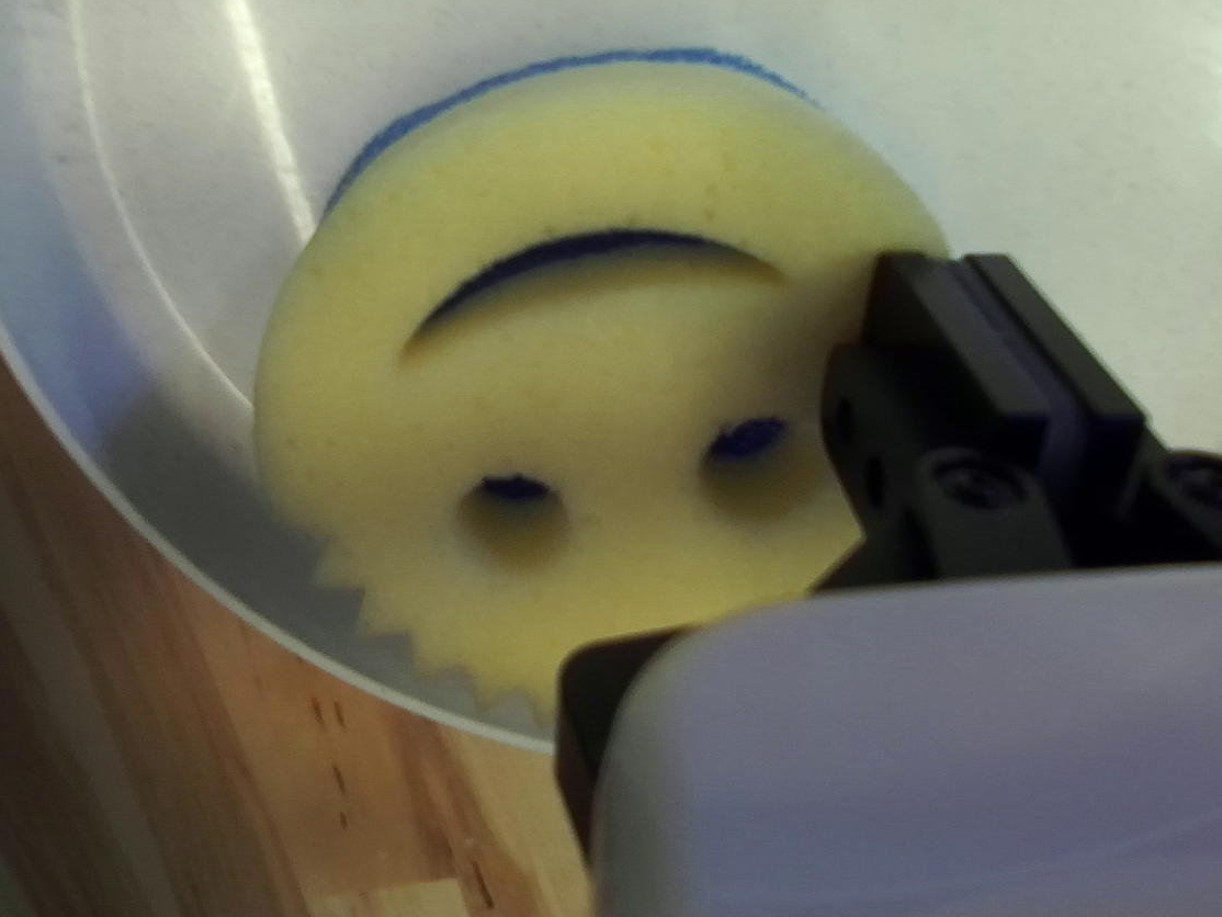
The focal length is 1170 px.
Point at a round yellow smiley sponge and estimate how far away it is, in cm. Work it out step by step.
Pixel: (606, 348)
Opposite edges: (416, 651), (778, 86)
Size in the image = sqrt((778 - 416)**2 + (651 - 86)**2) = 671 px
True size ~ 9.9 cm
Distance = focal length * true size / size in the image = 1170 * 9.9 / 671 = 17.3 cm
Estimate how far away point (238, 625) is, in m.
0.23
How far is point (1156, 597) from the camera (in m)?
0.08
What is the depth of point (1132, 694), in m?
0.07
